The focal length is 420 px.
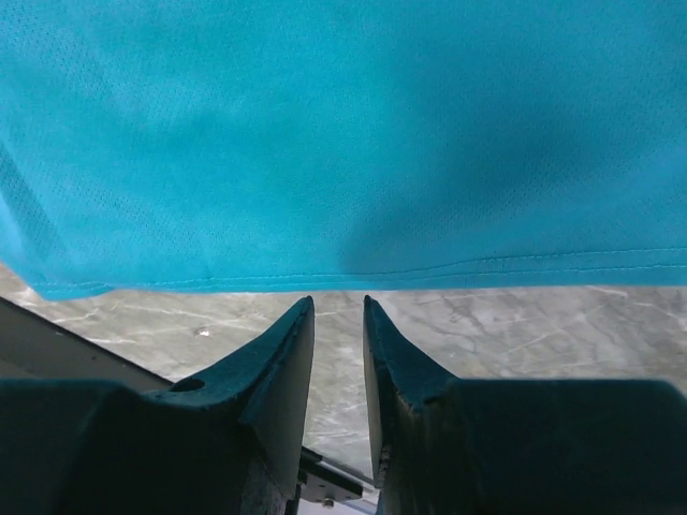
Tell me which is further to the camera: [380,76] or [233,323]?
[233,323]

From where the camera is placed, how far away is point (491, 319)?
7.90 inches

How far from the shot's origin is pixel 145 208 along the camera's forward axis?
0.166 m

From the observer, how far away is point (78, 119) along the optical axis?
140 millimetres

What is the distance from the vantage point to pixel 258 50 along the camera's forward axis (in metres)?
0.120

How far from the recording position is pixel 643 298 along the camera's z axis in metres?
0.180

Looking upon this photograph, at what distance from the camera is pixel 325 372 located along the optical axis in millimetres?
254

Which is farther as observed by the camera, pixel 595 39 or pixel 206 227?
pixel 206 227

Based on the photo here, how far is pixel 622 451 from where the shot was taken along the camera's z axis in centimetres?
3.0

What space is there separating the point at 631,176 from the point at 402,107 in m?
0.079

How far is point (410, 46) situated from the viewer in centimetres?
11.5

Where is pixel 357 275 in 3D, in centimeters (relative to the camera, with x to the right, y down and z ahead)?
(0.3, 0.9, 18.4)

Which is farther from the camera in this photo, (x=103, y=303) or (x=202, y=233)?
(x=103, y=303)

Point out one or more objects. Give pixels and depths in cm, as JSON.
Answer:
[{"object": "stitched hem", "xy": [436, 267], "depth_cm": 17.4}]

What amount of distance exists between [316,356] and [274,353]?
0.493ft

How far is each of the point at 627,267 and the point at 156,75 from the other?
18.3cm

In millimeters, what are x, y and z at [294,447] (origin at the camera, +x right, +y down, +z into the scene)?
(-15, 52, 113)

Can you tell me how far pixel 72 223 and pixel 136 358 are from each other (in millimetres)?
123
